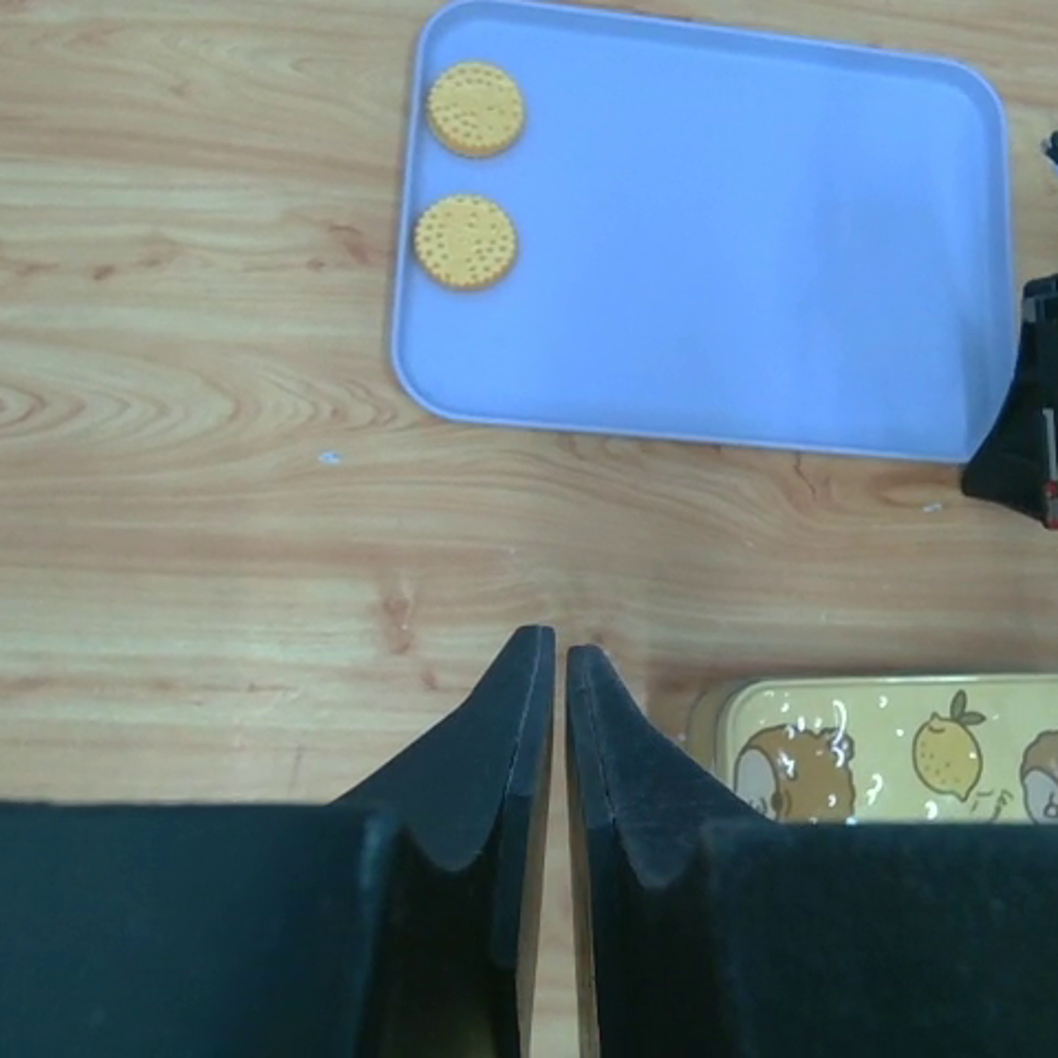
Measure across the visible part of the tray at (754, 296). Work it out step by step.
Actual size ≈ 31.5 cm
Opposite edges: (403, 203), (1012, 258)
Apparent size = √((1012 - 403)² + (258 - 203)²) = 611 px
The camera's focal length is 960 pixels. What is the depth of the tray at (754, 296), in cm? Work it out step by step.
Depth = focal length · actual size / apparent size = 960 · 31.5 / 611 = 49.5 cm
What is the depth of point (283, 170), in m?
0.455
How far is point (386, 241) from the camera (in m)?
0.455
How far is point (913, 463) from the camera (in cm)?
47.0
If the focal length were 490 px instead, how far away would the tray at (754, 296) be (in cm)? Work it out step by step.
Depth = focal length · actual size / apparent size = 490 · 31.5 / 611 = 25.3 cm
